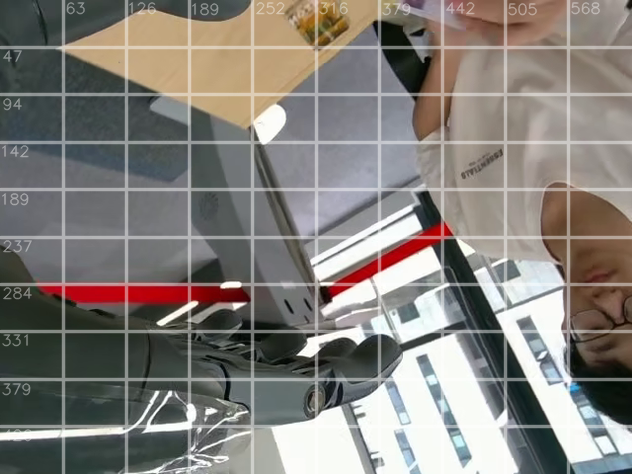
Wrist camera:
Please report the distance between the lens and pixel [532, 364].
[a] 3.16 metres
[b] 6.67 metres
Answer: a
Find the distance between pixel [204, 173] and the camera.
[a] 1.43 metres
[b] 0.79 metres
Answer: a
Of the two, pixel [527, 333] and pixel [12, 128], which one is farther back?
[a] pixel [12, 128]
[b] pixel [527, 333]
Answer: b
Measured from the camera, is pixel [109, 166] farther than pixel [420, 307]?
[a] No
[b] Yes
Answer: a
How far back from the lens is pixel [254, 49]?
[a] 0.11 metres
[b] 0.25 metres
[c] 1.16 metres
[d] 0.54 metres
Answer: d
